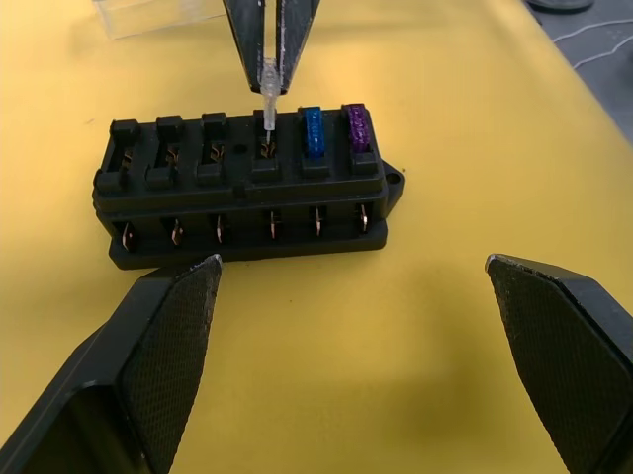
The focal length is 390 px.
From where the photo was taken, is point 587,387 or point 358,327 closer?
point 587,387

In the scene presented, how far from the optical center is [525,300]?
0.08 m

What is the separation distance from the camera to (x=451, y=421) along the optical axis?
93 mm

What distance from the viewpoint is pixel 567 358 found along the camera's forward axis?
68 mm

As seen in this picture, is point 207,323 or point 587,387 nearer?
point 587,387

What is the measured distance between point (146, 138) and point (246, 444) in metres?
0.09

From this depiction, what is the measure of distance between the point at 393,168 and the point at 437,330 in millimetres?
58

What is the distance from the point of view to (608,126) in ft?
0.53

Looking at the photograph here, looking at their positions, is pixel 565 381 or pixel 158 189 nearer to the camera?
pixel 565 381

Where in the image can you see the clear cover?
(148, 13)

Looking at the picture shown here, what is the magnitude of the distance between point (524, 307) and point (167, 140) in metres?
0.11

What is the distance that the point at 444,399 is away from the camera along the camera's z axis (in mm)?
97

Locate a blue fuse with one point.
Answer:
[310,129]

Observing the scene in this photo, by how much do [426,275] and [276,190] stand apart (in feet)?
0.18

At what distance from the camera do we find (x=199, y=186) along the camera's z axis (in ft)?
0.37

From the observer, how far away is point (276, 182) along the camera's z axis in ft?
0.37

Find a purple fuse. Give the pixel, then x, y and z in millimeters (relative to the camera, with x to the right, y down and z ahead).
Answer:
[354,125], at (14, -32, 118)

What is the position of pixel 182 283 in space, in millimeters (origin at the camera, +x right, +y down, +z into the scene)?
(-25, 10, 77)

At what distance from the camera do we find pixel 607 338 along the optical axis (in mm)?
59

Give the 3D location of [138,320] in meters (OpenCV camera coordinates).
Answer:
(-0.028, 0.015, 0.064)
